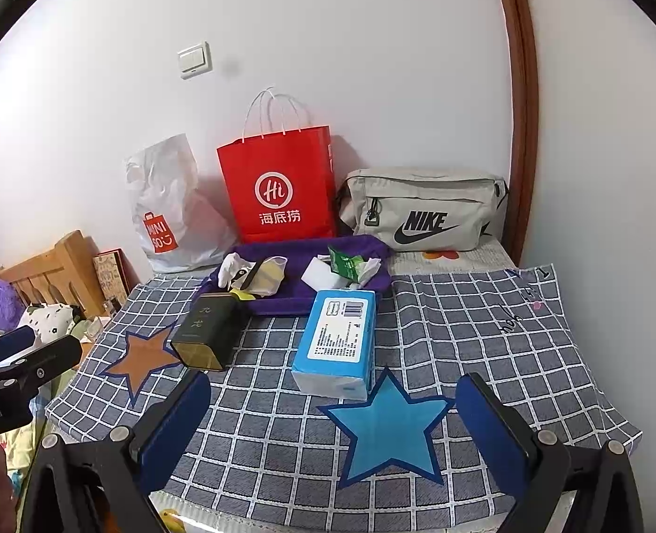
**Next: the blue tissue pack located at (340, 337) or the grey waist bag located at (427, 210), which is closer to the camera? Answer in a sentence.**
Out of the blue tissue pack located at (340, 337) and the grey waist bag located at (427, 210), closest to the camera is the blue tissue pack.

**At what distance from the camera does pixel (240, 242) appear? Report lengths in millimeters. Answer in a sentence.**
Looking through the camera, pixel (240, 242) is about 715 mm away.

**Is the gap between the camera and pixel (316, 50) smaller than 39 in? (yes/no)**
Yes

